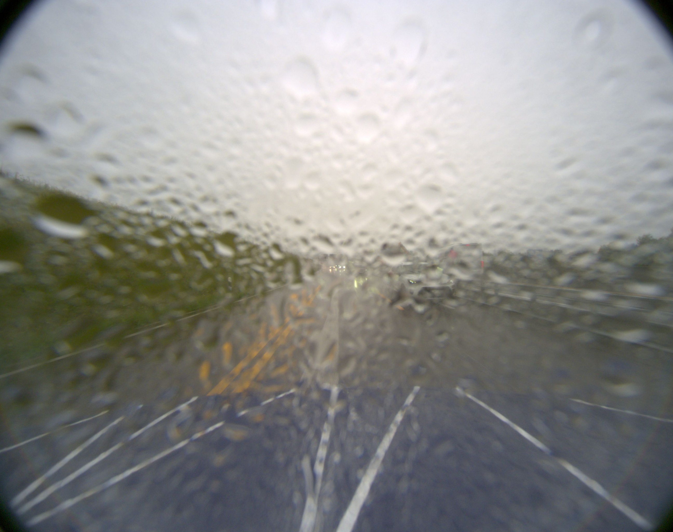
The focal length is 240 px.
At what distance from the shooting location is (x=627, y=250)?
55346 millimetres

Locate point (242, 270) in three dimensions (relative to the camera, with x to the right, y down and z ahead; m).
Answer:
(-9.77, 0.21, 24.13)

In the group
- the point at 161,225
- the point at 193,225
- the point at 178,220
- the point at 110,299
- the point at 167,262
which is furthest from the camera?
the point at 193,225

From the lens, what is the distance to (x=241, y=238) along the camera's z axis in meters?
42.2

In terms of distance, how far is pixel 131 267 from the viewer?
12039 millimetres

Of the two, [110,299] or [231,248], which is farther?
[231,248]

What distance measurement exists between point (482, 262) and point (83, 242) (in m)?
23.3

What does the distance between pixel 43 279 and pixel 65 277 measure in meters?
0.72

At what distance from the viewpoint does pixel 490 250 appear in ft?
55.1

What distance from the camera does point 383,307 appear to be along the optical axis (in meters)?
8.78

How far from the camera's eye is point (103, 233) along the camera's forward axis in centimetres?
1366

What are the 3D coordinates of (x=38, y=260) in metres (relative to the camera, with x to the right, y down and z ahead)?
(-11.25, -0.30, 8.88)

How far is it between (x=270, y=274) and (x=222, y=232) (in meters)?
12.4

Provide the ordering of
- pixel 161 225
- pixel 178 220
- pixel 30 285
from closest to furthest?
pixel 30 285, pixel 161 225, pixel 178 220

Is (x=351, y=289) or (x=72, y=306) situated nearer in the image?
(x=72, y=306)

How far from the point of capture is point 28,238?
376 inches

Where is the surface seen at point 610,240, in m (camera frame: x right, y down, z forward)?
(66.94, -6.80, 58.12)

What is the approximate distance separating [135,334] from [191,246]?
55.5 ft

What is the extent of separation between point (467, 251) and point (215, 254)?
21.7 m

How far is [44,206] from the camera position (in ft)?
39.5

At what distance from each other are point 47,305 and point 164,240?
491 inches

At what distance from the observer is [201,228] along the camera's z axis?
3076cm

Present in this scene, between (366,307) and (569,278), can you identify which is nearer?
(366,307)
